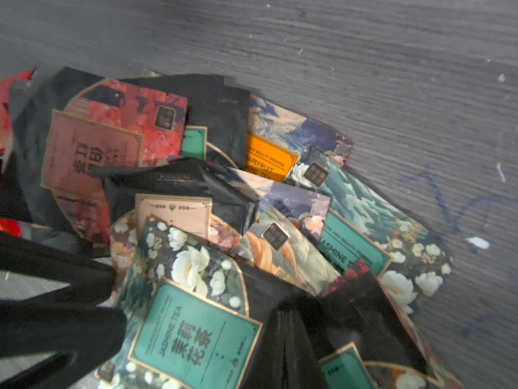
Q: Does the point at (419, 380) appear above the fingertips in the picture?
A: No.
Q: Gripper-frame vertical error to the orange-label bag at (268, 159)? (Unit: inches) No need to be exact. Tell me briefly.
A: Go 2 inches up.
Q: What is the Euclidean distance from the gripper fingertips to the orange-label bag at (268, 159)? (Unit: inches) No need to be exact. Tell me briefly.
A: That's about 3 inches.
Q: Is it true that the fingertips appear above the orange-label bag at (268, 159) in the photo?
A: No.
